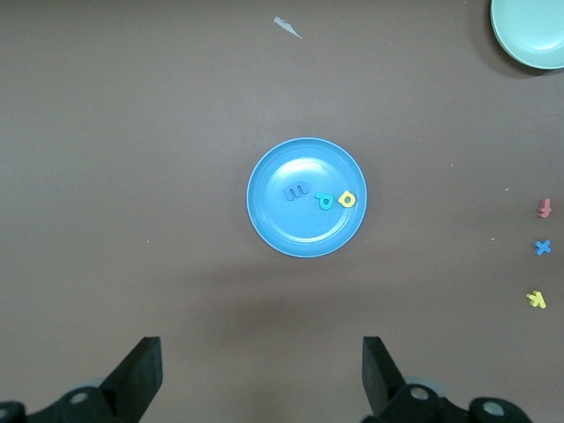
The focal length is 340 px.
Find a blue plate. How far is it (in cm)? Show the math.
Location: (306, 189)
Edge pixels: (247, 197), (367, 197)
Size in the image = 367 - 247 = 120 px
Actual size ≈ 19.7 cm
Depth = focal length · actual size / size in the image = 340 · 19.7 / 120 = 55.8 cm
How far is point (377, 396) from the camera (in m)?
0.125
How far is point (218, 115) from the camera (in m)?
0.570
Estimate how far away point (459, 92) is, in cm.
57.1
